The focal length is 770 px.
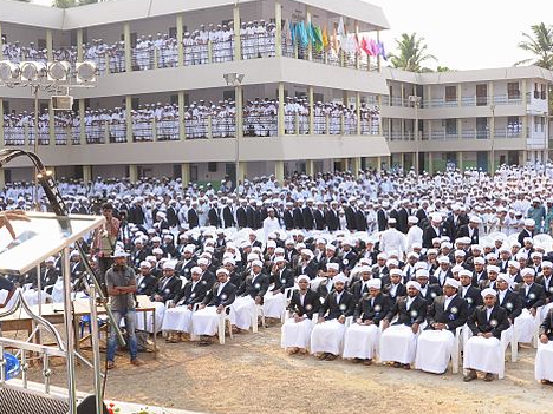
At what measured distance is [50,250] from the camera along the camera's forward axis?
289 cm

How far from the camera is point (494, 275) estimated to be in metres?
11.8

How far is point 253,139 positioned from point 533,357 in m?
19.3

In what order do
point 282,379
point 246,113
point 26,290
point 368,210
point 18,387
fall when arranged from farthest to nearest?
point 246,113 > point 368,210 > point 26,290 > point 282,379 > point 18,387

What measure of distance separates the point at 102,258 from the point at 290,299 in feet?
11.3

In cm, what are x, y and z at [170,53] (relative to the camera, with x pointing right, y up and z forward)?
(-436, 632, 3139)

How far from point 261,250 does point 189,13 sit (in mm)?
19218

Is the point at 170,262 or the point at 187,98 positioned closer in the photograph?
the point at 170,262

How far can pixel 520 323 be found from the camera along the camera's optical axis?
11.1m

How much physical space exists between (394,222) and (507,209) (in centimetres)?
448

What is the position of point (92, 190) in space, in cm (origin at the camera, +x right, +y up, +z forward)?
(-751, 68, 3109)

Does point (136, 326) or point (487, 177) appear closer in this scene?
point (136, 326)

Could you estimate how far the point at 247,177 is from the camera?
104 feet

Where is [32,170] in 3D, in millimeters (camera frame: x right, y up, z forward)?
(-10328, 1551, 32112)

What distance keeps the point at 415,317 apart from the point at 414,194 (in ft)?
55.3

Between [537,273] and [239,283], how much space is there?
486 cm

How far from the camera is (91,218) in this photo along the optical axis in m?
3.18

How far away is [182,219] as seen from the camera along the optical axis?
23306 millimetres

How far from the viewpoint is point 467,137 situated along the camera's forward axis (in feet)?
159

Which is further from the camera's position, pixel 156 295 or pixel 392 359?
pixel 156 295

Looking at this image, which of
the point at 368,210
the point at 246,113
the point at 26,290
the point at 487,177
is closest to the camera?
the point at 26,290

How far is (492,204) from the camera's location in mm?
22124

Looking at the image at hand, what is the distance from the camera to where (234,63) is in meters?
29.6
